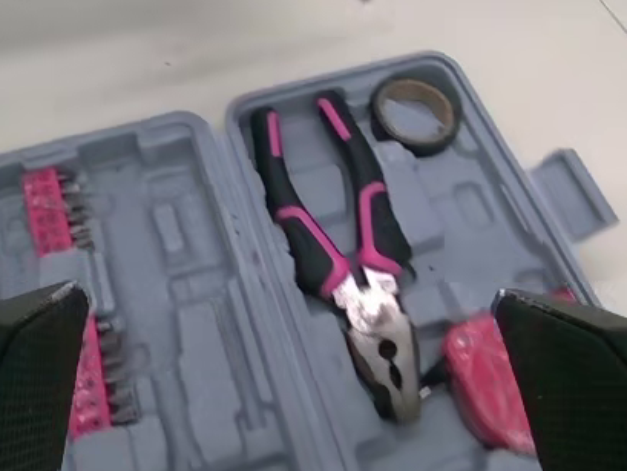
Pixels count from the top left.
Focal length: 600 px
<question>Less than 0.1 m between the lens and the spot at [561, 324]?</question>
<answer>Yes</answer>
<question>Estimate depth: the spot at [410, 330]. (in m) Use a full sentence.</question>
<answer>The estimated depth of the spot at [410, 330] from the camera is 0.235 m.</answer>
